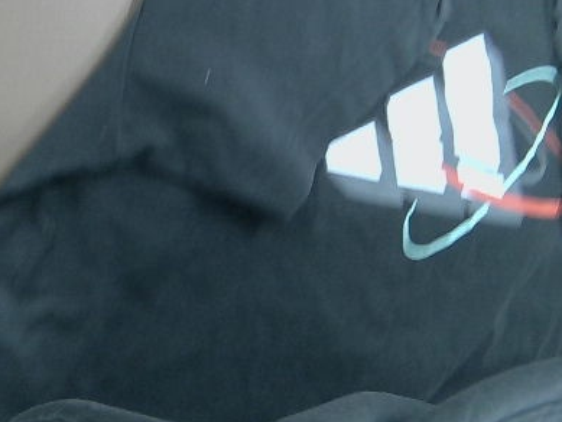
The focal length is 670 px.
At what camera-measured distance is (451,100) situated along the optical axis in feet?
1.40

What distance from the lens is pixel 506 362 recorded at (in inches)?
18.58

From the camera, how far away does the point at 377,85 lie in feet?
1.31

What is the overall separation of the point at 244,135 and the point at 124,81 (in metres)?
0.07

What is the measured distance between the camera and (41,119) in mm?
318

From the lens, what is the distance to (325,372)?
396 millimetres

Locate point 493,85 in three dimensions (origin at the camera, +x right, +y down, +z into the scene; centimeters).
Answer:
(13.7, -8.1, 44.5)

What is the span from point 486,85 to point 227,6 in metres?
0.18

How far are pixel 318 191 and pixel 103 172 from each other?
124mm

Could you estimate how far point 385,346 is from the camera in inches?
16.38

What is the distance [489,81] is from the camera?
44.3 centimetres

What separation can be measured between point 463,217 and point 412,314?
7.2 centimetres

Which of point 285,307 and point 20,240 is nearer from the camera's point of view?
point 20,240

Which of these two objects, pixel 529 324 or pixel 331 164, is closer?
pixel 331 164

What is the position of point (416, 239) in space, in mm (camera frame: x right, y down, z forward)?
(84, 17, 427)

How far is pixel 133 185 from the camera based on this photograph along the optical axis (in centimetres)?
33.8

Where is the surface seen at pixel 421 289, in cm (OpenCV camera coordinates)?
(8.7, 4.9, 43.0)

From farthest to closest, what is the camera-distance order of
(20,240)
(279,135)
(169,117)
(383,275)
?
(383,275)
(279,135)
(169,117)
(20,240)

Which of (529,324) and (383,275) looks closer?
(383,275)

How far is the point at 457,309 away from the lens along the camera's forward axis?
44.5cm

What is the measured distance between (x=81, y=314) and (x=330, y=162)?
0.528 feet

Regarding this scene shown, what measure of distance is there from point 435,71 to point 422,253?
0.11 metres

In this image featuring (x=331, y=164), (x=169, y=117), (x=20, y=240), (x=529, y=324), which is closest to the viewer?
(x=20, y=240)
